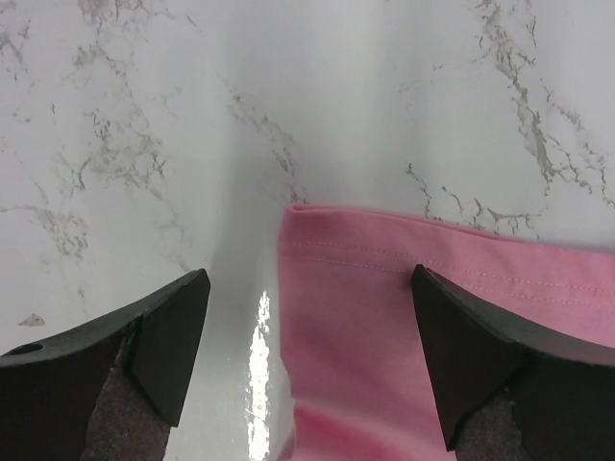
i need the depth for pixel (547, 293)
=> 14.9 centimetres, roughly.
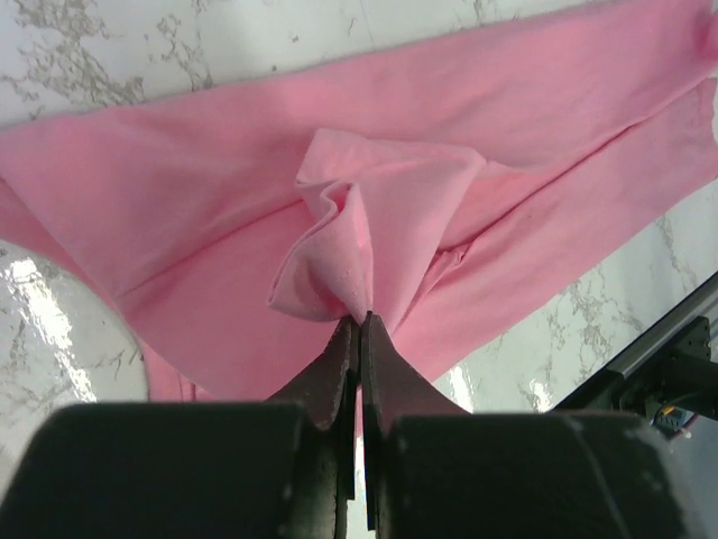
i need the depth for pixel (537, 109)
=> 36.7 centimetres, roughly.
